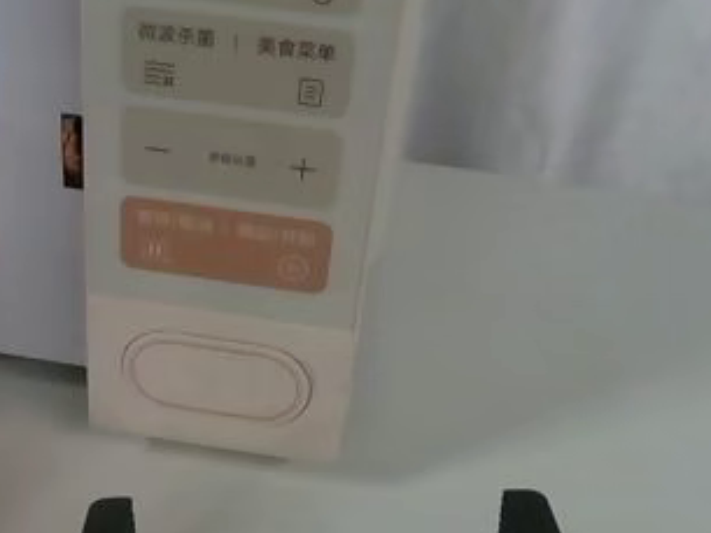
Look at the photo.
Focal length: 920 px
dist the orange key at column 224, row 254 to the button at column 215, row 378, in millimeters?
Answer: Somewhere around 44 millimeters.
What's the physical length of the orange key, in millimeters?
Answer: 58 millimeters, roughly.
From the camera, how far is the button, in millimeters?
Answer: The button sits about 278 millimeters away.
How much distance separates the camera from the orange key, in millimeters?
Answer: About 256 millimeters from the camera.
